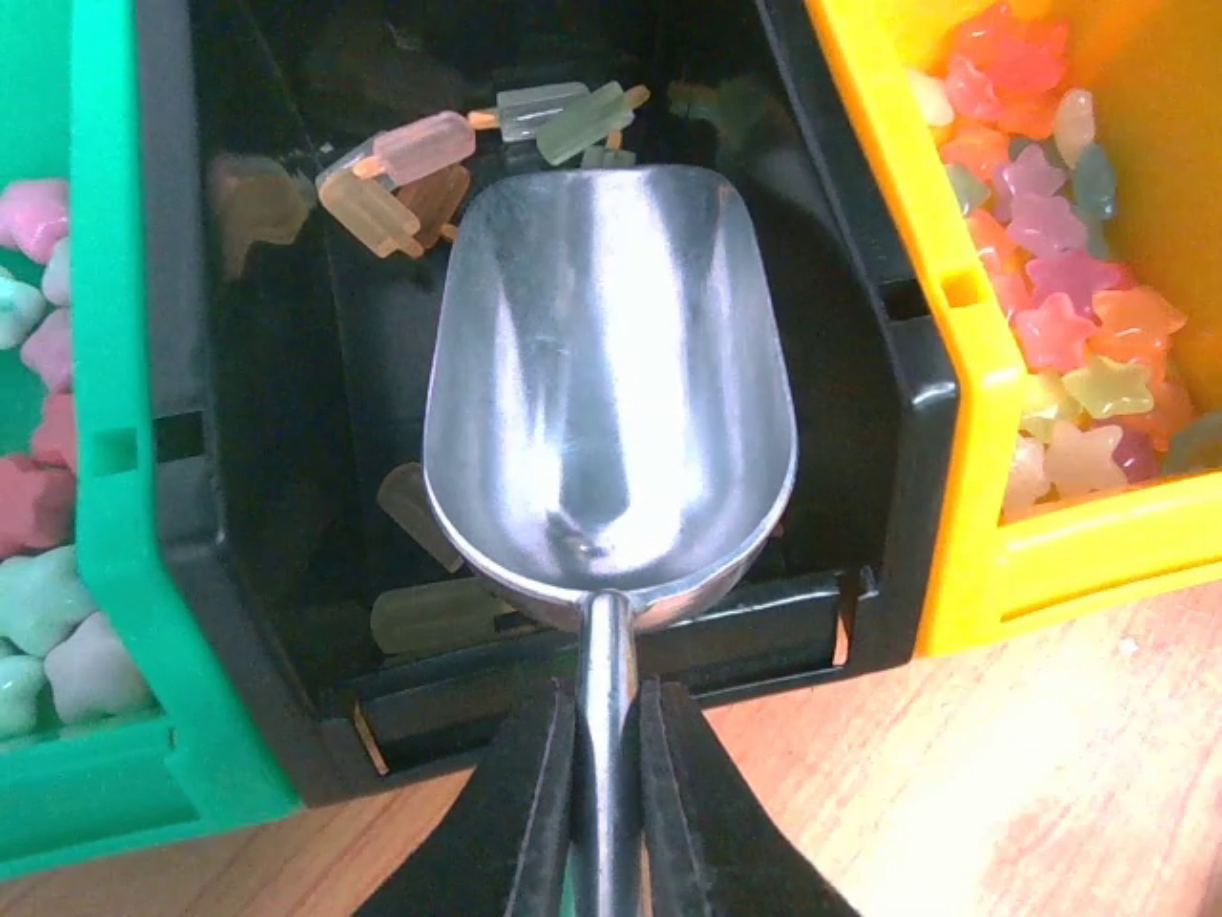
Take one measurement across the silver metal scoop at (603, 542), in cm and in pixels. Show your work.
True size ≈ 4.3 cm
Edges: (461, 550), (768, 534)
Size in the image = √((768 − 461)² + (550 − 534)²) = 307 px
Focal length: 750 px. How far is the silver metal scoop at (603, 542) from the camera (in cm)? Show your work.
Depth = focal length × true size / size in the image = 750 × 4.3 / 307 = 10.5 cm
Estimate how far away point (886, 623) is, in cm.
14.3
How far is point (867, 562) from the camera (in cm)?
14.0
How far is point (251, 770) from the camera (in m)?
0.127
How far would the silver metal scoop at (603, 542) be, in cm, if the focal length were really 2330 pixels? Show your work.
Depth = focal length × true size / size in the image = 2330 × 4.3 / 307 = 32.6 cm
